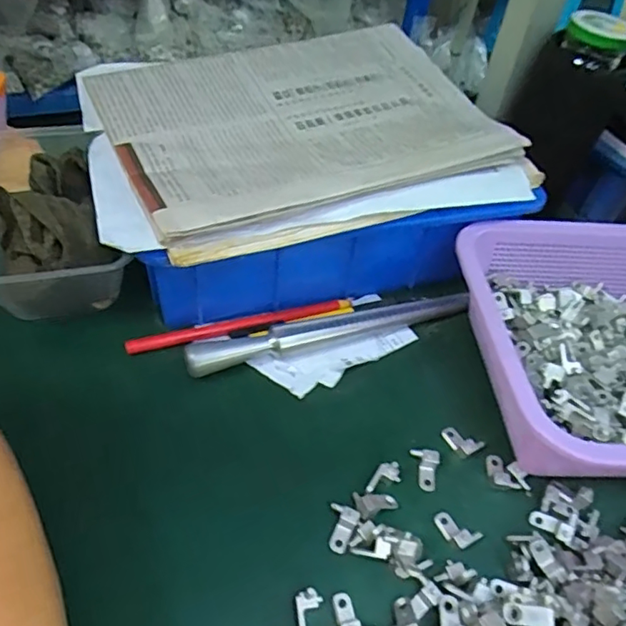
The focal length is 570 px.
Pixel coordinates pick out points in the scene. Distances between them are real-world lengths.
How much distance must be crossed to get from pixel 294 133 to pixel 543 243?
19.9cm

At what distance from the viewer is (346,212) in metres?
0.36

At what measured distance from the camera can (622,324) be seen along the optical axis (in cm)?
40.8

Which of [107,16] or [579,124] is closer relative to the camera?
[579,124]

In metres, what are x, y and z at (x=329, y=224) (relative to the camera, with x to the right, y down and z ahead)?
(0.010, -0.056, 0.357)

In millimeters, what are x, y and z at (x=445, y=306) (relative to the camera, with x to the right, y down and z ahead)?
(102, -5, 436)

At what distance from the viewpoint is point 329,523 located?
327 mm

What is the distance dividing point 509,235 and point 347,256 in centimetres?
11.9

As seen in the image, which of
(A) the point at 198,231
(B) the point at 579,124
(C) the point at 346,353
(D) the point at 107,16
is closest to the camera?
(A) the point at 198,231

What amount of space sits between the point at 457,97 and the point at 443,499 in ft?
1.00

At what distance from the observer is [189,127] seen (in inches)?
15.68

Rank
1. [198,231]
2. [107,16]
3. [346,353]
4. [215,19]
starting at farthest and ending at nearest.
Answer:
[107,16] > [215,19] > [346,353] > [198,231]

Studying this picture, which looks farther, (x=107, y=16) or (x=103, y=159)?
(x=107, y=16)

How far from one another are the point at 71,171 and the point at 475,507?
1.259 feet

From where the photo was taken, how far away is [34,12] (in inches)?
82.12

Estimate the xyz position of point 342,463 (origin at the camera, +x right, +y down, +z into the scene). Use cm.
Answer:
(1.8, 9.3, 35.1)

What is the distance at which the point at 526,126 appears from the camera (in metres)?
0.47

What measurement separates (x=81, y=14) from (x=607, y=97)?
2.18 metres

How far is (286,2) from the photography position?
175.9 centimetres

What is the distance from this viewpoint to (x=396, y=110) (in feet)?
1.42

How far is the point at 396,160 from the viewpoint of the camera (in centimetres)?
38.7

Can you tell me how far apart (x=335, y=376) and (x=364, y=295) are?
76 millimetres
